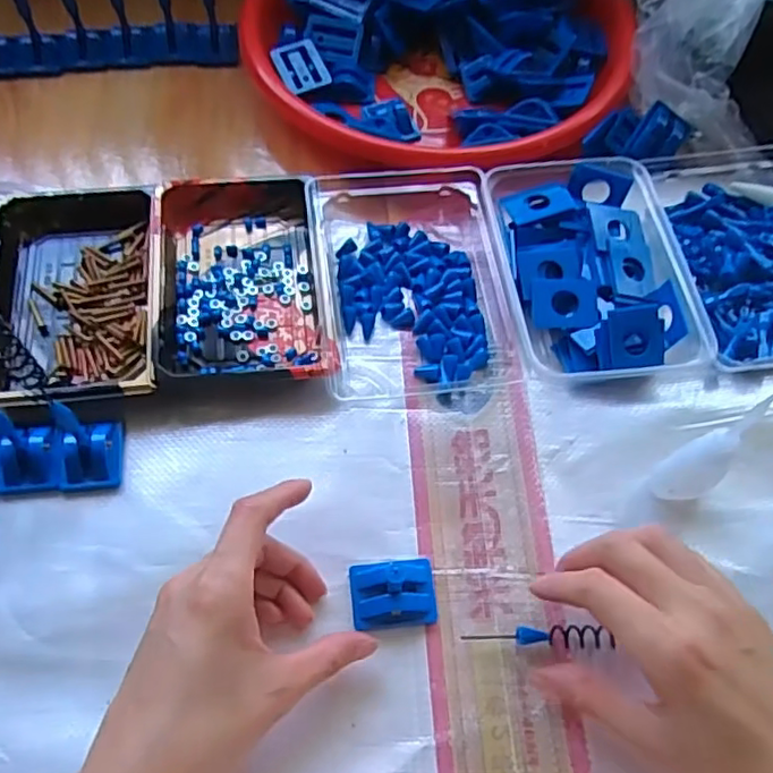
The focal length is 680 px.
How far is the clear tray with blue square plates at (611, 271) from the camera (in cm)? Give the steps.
Edges: (562, 163), (627, 378)
Real size: about 14.5 cm
Size in pixels = sqrt((627 - 562)^2 + (378 - 163)^2) = 225 px
Depth = focal length * real size / size in pixels = 680 * 14.5 / 225 = 43.8 cm
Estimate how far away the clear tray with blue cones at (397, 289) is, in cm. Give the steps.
Edges: (399, 174), (399, 407)
Real size: about 15.1 cm
Size in pixels = 407 - 174 = 233 px
Depth = focal length * real size / size in pixels = 680 * 15.1 / 233 = 44.1 cm
